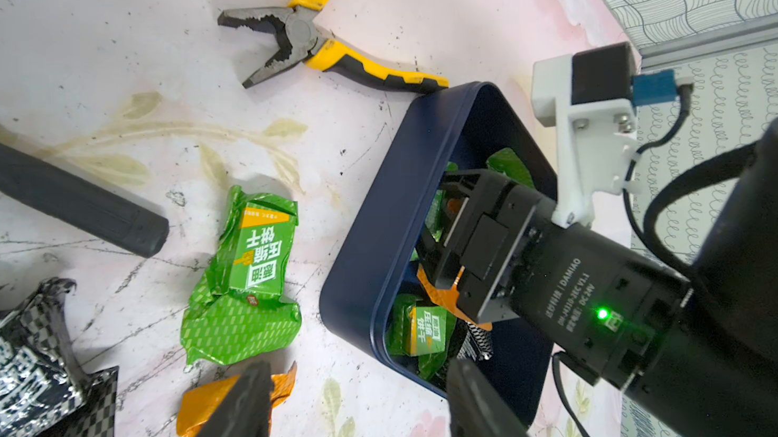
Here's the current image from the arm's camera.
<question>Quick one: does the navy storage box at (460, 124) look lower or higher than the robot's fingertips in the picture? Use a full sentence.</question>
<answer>In the picture, the navy storage box at (460, 124) appears higher than the robot's fingertips.</answer>
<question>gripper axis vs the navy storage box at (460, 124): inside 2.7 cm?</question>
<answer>No</answer>
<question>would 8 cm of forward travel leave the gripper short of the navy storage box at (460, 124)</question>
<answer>Yes</answer>
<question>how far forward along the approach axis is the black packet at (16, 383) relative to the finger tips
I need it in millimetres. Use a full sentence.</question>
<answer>For the fingertips to be even with the black packet at (16, 383), the arm must advance 21 mm.</answer>
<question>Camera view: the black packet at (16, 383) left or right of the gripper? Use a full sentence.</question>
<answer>In this image, the black packet at (16, 383) sits on the gripper's left.</answer>
